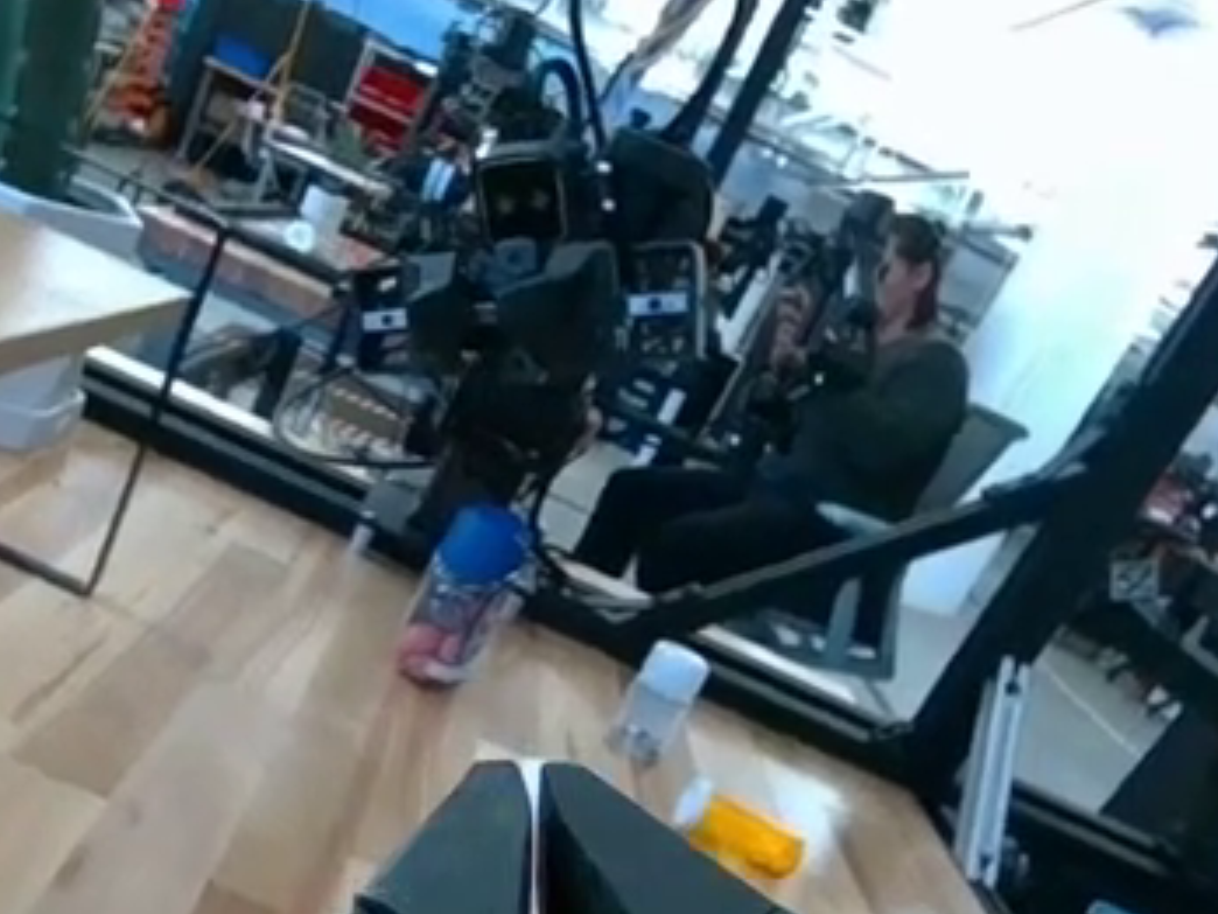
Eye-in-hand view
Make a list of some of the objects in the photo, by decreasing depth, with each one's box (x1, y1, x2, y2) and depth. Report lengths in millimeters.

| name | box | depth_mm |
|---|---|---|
| clear bottle with white cap | [606, 641, 710, 767] | 618 |
| orange pill bottle | [672, 777, 805, 879] | 569 |

